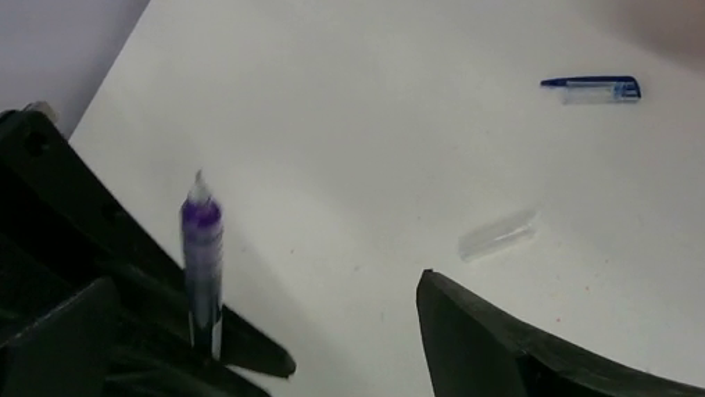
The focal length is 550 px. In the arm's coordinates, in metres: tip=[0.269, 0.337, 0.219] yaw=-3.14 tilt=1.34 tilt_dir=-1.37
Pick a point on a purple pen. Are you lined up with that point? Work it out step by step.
Purple pen: pixel (201, 211)
Where the gripper would land if it went straight down: (266, 285)
Error right in the picture ≈ 0.012 m, after correcting for the viewing angle (in raw pixels, the point is left of the landing spot)
Error up in the picture ≈ 0.008 m
Picture right, in the arm's axes = (cos(yaw), sin(yaw)) = (cos(-3.14), sin(-3.14)) = (-1.000, -0.002)
Picture up, in the arm's axes = (-sin(yaw), cos(yaw)) = (0.002, -1.000)
Move = error right × picture right + error up × picture up = 0.012 × (-1.000, -0.002) + 0.008 × (0.002, -1.000) = (-0.012, -0.008) m
Target = tip + move = (0.269, 0.337) + (-0.012, -0.008) = (0.257, 0.329) m
Distance to move = √((-0.012)² + (-0.008)²) = 0.014 m
Lined up (within 0.02 m)? 0.014 < 0.02, so yes
